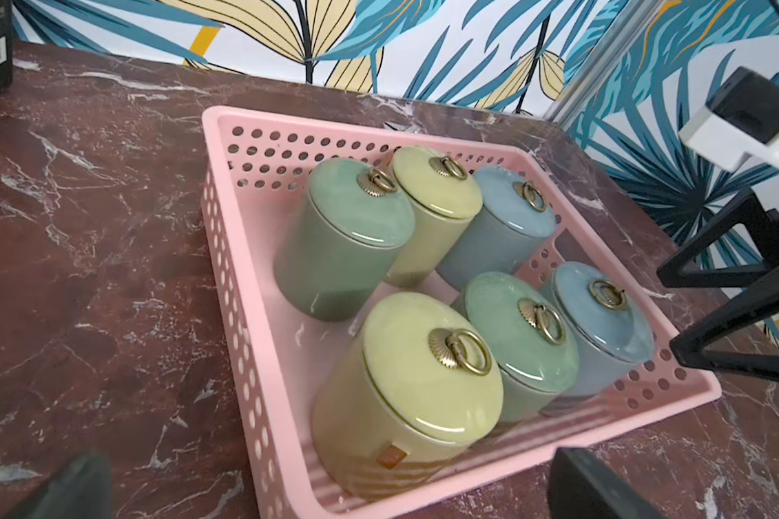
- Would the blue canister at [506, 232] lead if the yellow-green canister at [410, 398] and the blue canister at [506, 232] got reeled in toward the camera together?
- no
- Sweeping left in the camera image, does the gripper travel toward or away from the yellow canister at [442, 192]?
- away from
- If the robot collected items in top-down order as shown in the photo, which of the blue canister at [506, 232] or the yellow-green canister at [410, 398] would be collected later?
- the yellow-green canister
